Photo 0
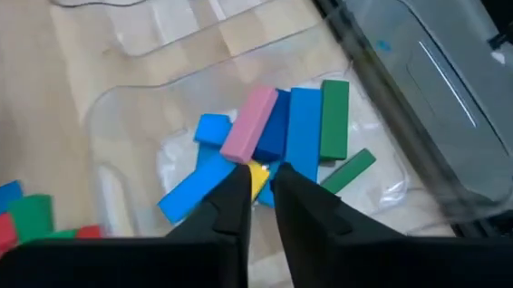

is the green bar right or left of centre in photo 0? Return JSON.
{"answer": "right"}
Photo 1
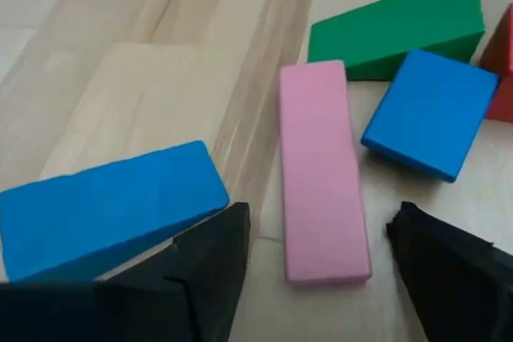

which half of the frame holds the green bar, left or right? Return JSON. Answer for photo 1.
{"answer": "right"}
